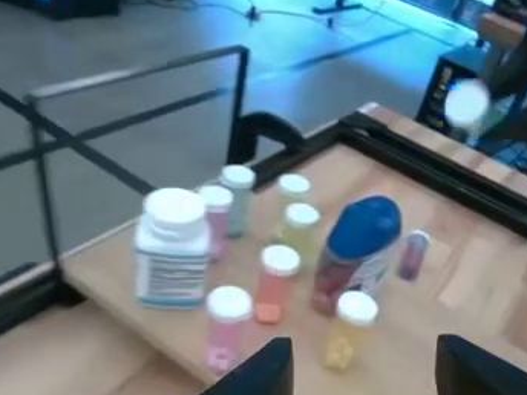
Q1. Any idea how far the white-capped bottle at (172, 238) is from the pink vial at (219, 215) (cm)?
A1. Straight line: 6.6 centimetres.

Q2. What distance is the yellow vial at (353, 323) from the camera at (cm)?
A2. Around 32.5 centimetres.

Q3. Tell me how wide the white-capped bottle at (172, 238) is. [cm]
A3. Looks like 4.8 centimetres.

Q4. which is nearer, the pink vial at (219, 215) or the white-capped bottle at (172, 238)
A4. Going with the white-capped bottle.

